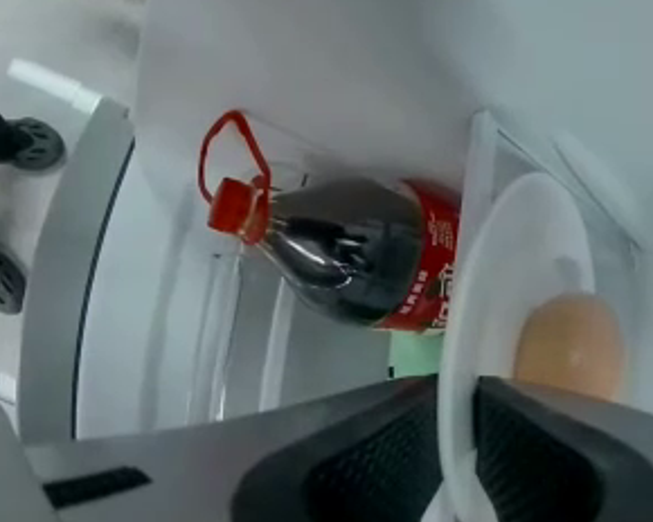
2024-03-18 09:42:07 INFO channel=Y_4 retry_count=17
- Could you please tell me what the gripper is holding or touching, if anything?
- The rim of a white dish
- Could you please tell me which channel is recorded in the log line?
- Y_4
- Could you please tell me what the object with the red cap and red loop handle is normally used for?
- It is normally used for storing and pouring a drink.
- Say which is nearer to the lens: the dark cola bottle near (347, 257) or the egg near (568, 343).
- The egg.
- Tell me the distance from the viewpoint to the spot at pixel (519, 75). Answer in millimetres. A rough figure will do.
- 99 millimeters.
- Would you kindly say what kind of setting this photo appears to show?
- Inside an open refrigerator
